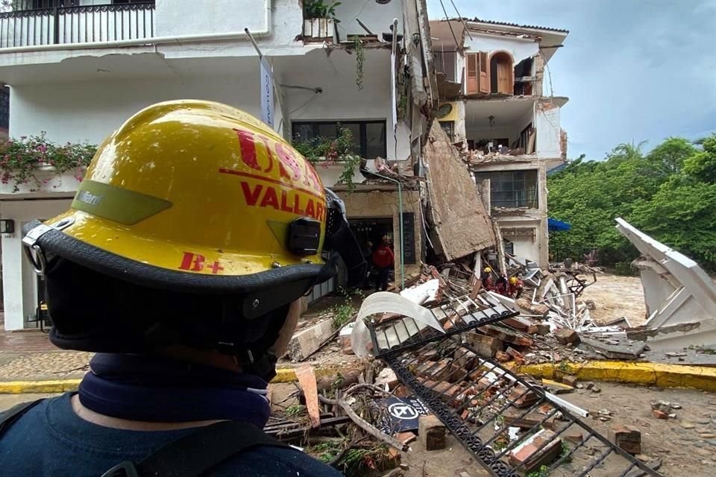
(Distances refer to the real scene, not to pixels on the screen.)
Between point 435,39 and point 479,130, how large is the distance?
5.50 meters

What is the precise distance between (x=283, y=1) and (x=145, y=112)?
8277 mm

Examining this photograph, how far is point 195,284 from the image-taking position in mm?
747

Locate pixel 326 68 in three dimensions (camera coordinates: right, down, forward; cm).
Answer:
(-74, -395, 877)

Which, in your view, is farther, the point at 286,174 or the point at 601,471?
the point at 601,471

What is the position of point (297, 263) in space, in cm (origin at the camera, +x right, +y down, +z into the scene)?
(-17, 7, 103)

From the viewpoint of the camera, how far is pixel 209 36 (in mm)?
7738

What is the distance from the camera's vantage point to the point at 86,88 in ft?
29.5

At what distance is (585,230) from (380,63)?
22673mm

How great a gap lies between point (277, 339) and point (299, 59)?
8506 mm

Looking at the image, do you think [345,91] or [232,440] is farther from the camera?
[345,91]

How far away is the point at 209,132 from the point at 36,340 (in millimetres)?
10751

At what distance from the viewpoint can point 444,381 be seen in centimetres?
414

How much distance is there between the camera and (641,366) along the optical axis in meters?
4.52

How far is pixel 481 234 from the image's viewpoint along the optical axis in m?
10.9

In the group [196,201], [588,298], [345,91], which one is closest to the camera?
[196,201]

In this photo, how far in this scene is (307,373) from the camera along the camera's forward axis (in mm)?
4348

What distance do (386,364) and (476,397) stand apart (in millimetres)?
1333

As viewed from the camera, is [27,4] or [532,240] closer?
[27,4]

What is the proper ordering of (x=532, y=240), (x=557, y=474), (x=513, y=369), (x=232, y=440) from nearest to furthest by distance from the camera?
(x=232, y=440) → (x=557, y=474) → (x=513, y=369) → (x=532, y=240)

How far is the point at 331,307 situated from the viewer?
8953 millimetres

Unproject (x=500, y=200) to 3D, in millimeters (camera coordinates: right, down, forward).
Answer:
(6838, -1839, 18047)

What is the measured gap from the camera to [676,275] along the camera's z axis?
5191 mm
